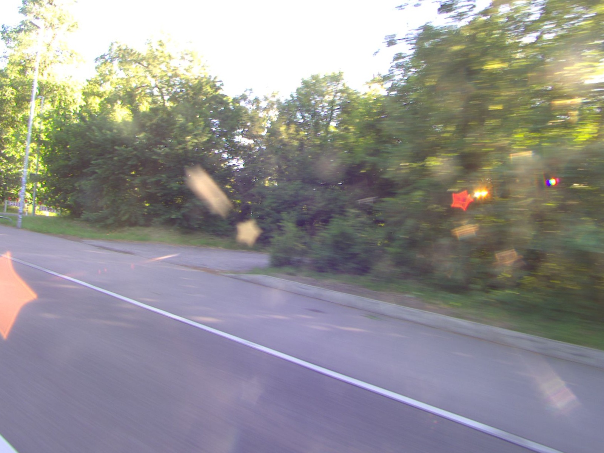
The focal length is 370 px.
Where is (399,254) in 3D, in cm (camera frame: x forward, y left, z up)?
(1207, -314, -87)

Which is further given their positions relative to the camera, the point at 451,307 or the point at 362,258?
the point at 362,258

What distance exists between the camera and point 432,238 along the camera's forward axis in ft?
39.7

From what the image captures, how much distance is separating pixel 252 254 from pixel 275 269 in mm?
6004

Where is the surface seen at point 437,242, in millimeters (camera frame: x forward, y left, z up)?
(12048, -4325, -510)

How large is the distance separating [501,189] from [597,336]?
340 centimetres

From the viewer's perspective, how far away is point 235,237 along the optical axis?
68.0 ft

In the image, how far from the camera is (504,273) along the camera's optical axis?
1146 centimetres

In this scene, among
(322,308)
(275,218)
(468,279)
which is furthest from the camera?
(275,218)

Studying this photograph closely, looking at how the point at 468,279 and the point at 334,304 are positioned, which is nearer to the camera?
the point at 334,304

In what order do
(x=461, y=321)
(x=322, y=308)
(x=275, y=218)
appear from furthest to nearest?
(x=275, y=218) → (x=322, y=308) → (x=461, y=321)

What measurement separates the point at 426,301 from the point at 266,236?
11242mm

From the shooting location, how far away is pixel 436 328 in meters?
8.32

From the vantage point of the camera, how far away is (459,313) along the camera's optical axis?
8.55 metres

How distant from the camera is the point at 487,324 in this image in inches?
318

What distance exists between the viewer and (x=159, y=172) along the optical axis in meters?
22.5

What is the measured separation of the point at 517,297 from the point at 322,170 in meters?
15.4

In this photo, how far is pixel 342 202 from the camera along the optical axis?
63.5 ft

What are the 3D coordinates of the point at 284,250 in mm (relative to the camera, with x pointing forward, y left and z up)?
(12870, 621, -813)

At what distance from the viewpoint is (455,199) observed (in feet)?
42.1

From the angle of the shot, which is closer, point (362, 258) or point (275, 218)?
point (362, 258)

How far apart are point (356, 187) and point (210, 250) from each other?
9026mm

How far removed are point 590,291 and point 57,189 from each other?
28.7 meters
